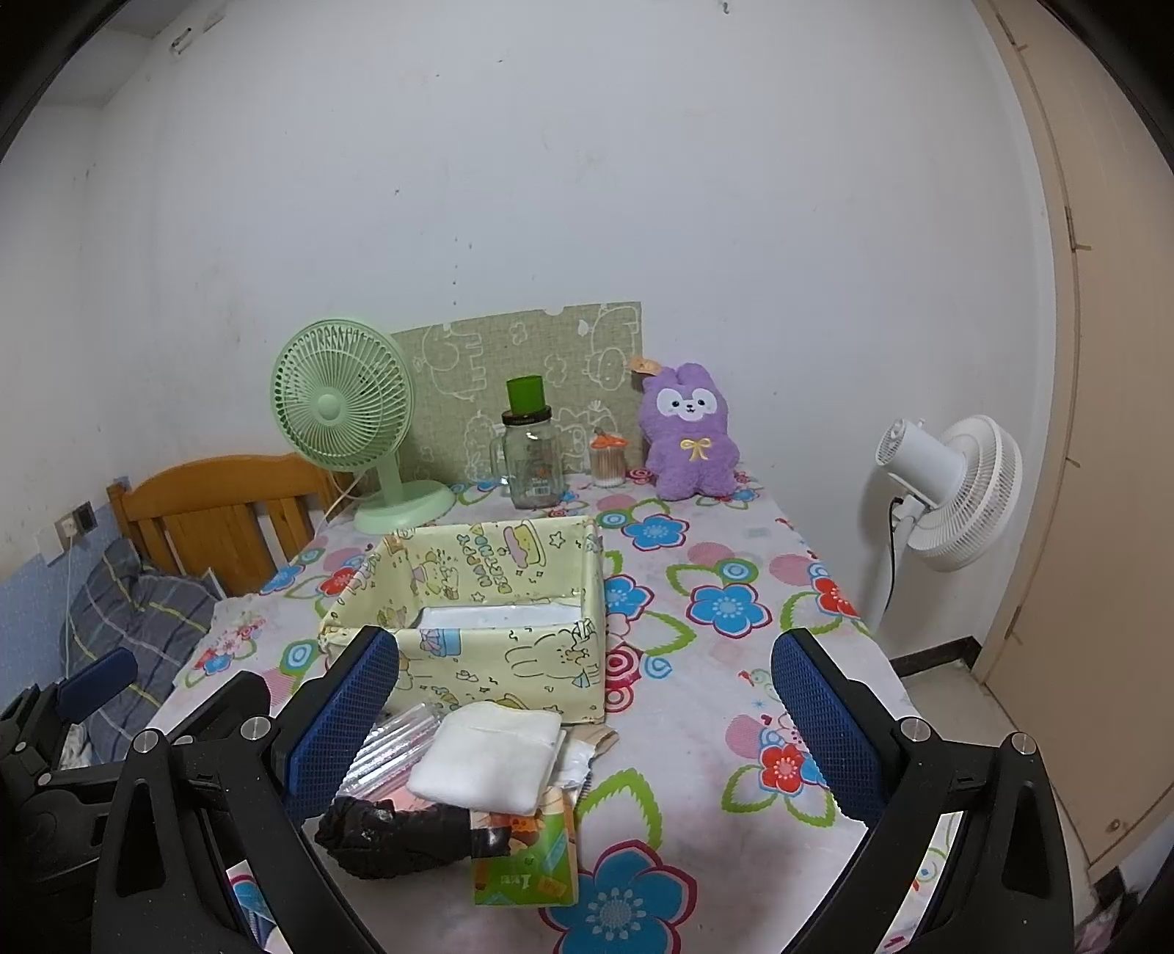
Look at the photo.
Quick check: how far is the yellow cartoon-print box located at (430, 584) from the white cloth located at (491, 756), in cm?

I'd say 23 centimeters.

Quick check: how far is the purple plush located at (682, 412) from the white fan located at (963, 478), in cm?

I'd say 50 centimeters.

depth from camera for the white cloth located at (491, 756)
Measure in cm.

Around 21 centimeters.

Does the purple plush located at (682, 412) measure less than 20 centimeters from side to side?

yes

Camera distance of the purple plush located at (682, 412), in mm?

I'd say 631 millimeters.

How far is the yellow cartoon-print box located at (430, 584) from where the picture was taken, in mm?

Maybe 418 millimeters.

